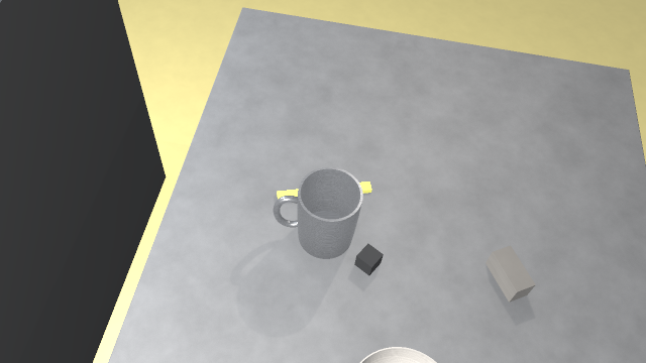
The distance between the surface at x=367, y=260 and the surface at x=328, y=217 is 10 cm.
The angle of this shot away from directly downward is 35°.
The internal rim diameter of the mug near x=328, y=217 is 8 cm.
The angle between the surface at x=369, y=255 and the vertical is 90°.
